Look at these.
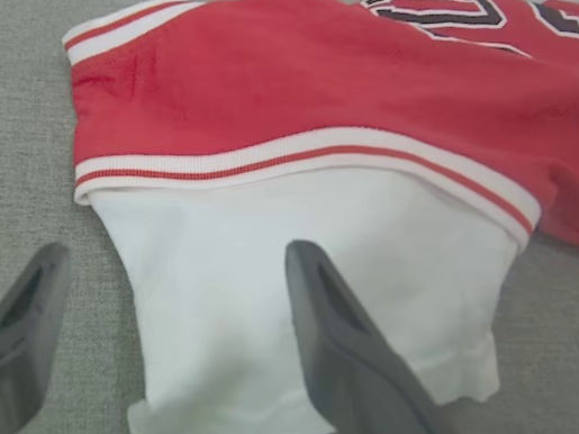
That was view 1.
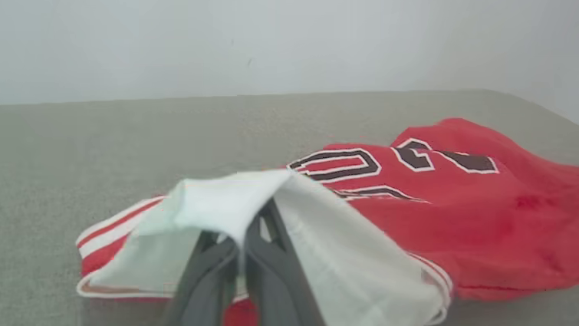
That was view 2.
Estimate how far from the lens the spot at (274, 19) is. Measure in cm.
~63.6 cm
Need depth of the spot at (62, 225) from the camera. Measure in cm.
~22.9 cm
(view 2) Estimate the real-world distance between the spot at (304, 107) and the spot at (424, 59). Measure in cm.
~44.9 cm
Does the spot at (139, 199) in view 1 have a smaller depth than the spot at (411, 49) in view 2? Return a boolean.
true
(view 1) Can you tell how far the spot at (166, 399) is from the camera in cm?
~13.7 cm
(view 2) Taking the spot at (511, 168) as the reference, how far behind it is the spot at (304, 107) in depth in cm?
~12.5 cm
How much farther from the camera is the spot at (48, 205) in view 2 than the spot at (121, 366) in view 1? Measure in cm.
8.6 cm
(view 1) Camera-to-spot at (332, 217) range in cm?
~16.8 cm
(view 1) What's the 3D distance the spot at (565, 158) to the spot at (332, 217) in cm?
~12.1 cm
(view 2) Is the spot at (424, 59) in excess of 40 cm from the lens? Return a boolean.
true
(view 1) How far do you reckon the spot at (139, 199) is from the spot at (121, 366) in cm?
~5.4 cm
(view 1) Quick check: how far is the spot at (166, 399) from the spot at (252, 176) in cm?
~7.7 cm
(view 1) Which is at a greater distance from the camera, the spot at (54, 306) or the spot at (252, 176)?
the spot at (252, 176)
